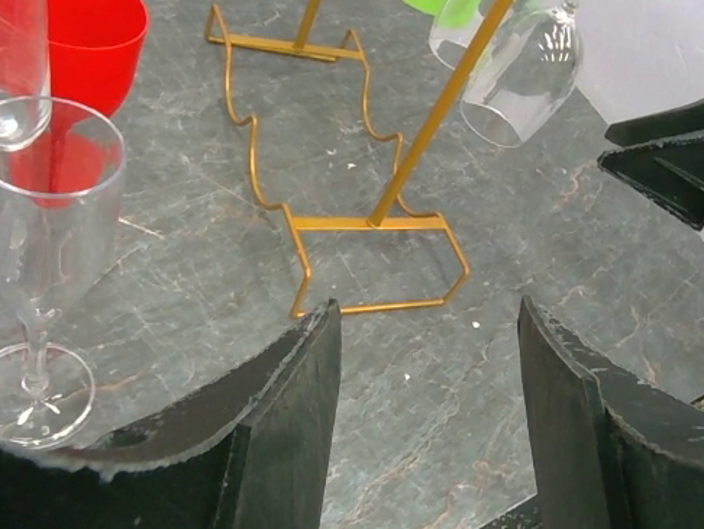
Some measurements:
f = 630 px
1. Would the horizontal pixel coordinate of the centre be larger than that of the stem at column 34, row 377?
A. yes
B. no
A
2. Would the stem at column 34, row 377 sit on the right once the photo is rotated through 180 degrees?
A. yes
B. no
A
